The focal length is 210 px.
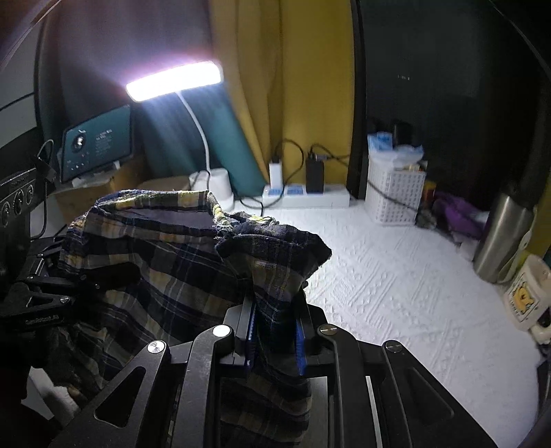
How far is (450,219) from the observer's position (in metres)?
0.32

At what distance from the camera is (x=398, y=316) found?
0.22m

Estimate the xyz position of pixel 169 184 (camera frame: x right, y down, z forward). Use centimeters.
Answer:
(-25.7, -12.8, 46.9)

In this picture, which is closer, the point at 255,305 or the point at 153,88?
the point at 255,305

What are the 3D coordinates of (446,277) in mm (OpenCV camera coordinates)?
(277, 66, 251)

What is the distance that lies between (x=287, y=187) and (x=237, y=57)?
0.998 ft

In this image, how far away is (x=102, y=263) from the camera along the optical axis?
0.13 m

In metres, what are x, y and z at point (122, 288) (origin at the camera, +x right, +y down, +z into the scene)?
(-0.122, 0.042, 0.136)

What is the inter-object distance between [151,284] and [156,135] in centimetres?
46.1

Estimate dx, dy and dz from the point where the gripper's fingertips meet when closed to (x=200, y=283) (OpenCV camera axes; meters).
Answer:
(-0.050, -0.005, 0.003)

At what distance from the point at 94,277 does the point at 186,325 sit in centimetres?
8.5

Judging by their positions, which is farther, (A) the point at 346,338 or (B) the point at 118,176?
(B) the point at 118,176

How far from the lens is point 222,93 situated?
0.986 ft

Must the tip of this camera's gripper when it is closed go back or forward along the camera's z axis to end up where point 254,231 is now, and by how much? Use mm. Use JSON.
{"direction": "back", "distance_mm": 22}

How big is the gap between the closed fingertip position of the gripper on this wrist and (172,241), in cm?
7.9

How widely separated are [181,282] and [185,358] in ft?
0.25

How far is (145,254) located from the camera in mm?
135

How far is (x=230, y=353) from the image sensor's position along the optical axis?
0.07 metres

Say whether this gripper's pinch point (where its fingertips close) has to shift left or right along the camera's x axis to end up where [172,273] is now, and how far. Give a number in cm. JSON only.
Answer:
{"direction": "left", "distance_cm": 7.1}

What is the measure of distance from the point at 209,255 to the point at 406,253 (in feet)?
1.05

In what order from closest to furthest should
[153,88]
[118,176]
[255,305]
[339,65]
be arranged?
1. [255,305]
2. [153,88]
3. [339,65]
4. [118,176]

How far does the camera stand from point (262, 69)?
31.7 cm

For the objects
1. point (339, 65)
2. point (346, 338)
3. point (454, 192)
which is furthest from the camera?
point (454, 192)

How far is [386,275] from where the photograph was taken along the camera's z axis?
0.28 m

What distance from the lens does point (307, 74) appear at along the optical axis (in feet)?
1.02

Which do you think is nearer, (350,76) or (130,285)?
(130,285)

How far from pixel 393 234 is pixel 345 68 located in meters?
0.32
